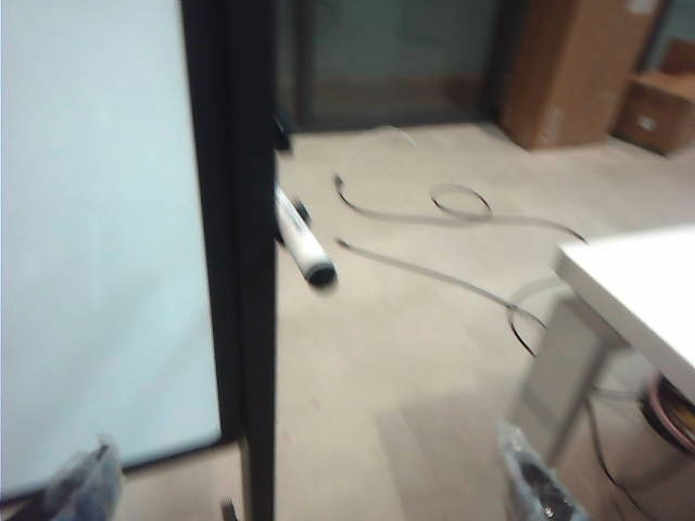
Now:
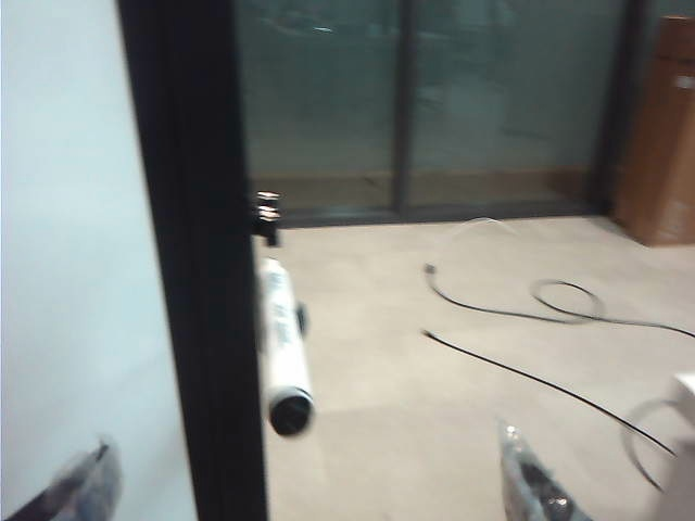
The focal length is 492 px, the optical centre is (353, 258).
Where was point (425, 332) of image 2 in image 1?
[338, 241]
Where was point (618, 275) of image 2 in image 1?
[503, 178]
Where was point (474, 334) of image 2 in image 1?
[381, 239]
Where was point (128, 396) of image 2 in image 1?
[166, 284]
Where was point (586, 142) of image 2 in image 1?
[478, 51]
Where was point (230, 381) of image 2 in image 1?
[255, 265]
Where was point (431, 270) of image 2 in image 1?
[340, 182]
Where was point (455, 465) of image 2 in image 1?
[371, 351]
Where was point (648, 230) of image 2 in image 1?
[531, 134]
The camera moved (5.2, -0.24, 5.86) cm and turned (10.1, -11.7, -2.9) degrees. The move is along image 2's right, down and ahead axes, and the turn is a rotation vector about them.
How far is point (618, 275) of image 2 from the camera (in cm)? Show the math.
In image 1: (503, 178)
Lens distortion: small
Without the rotation = (503, 178) rotated by (-10.1, 11.7, 2.9) degrees = (621, 273)
Parallax in x = 621 - 618 = 3 px, too small to triangulate
Depth: about 207.6 cm
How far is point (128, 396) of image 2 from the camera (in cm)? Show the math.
In image 1: (166, 284)
Lens distortion: small
Without the rotation = (166, 284) rotated by (-10.1, 11.7, 2.9) degrees = (268, 362)
Parallax in x = 268 - 128 = 140 px
Pixels from centre = 268 - 353 = -85 px
Depth = (focal length * move right - pixels from centre * move ahead) / parallax = (492 * 5.2 - (-85) * 5.86) / 140 = (2558.4 - (-498.1)) / 140 = 3056.5 / 140 = 21.8 cm
